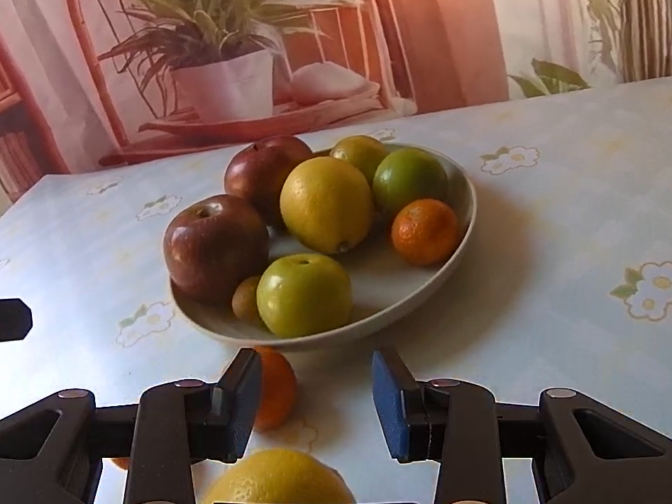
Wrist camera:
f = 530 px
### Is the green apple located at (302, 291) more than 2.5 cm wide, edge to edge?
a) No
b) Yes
b)

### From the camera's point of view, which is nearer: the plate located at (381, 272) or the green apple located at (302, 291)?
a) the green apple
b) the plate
a)

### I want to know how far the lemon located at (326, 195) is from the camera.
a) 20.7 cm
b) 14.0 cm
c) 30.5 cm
c)

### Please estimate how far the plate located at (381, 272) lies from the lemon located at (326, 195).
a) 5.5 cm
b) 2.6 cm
a)

